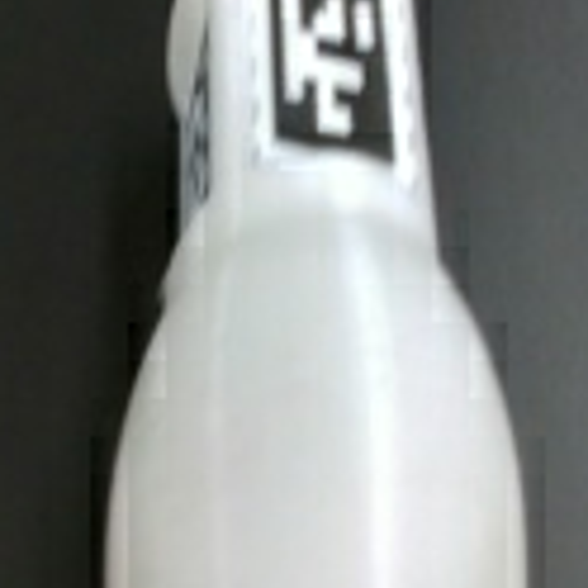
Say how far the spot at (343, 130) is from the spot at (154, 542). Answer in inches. 1.8 inches
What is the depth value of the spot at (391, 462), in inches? 3.6 inches
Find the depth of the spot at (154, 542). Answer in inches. 3.7 inches
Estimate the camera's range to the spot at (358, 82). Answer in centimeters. 11.7 centimeters
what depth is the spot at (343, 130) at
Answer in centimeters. 11.3 centimeters
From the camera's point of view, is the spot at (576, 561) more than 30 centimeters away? no
